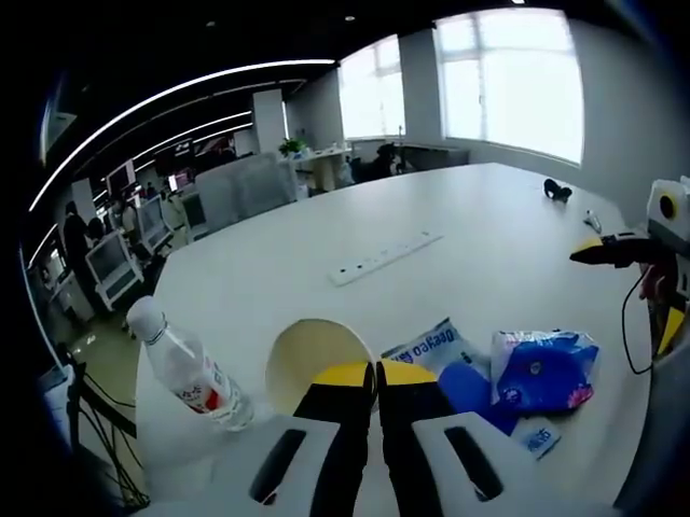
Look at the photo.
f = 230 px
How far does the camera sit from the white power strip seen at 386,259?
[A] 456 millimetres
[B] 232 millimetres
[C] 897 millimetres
A
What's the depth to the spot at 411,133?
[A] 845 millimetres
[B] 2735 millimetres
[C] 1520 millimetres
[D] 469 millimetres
B
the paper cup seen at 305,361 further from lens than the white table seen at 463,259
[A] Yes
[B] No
B
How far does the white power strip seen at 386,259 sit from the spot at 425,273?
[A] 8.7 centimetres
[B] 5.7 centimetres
A
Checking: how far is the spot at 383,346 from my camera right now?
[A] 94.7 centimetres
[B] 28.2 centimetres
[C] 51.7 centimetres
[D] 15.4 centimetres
B
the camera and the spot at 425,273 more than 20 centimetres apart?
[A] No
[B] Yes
B
